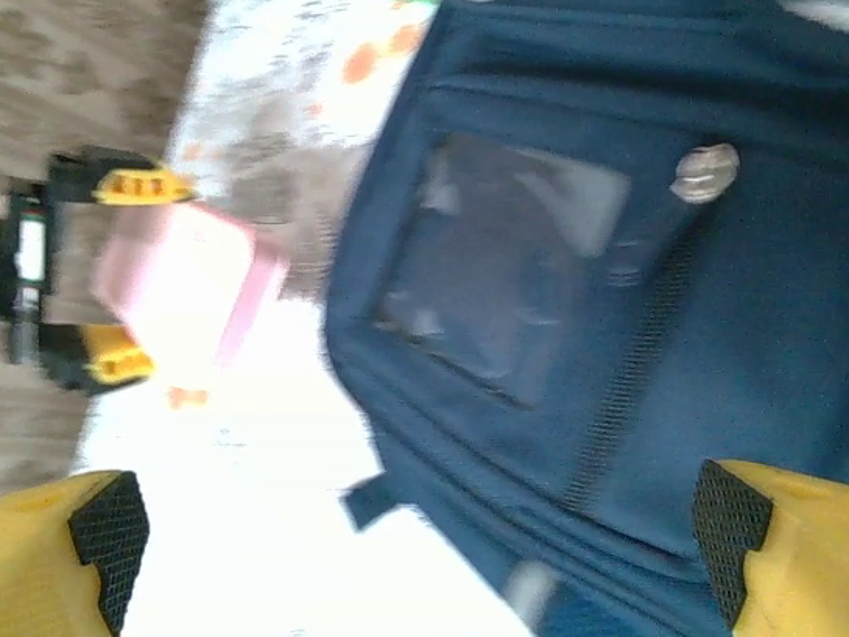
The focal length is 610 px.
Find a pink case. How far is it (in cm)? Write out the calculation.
Location: (186, 274)
Edge pixels: (150, 356), (217, 212)
Apparent size = √((217 − 150)² + (356 − 212)²) = 159 px
Actual size ≈ 9.4 cm
Distance from the camera = focal length × actual size / apparent size = 610 × 9.4 / 159 = 36.1 cm
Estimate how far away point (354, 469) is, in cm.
35.9
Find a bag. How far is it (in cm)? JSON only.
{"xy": [619, 267], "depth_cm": 17.3}
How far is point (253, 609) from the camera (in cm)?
38.3
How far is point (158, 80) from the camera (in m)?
0.686
